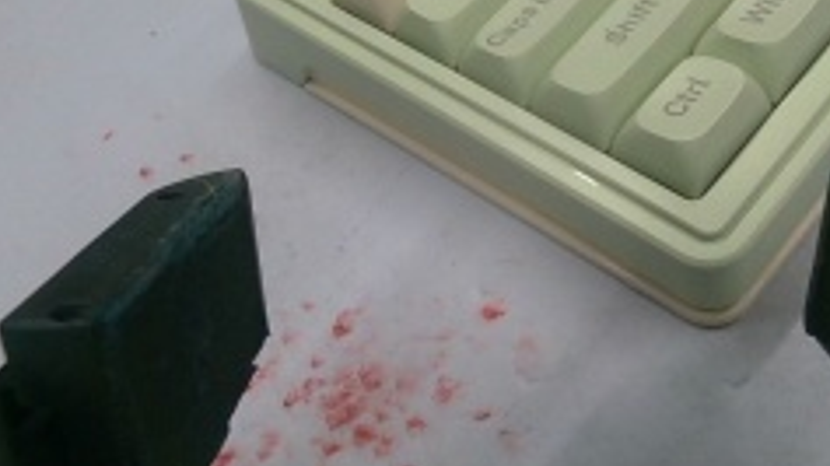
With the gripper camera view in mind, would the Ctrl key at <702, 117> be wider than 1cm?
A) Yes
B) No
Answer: A) Yes
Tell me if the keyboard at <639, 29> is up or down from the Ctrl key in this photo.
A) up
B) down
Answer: A) up
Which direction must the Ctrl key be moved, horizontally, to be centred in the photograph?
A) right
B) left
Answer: B) left
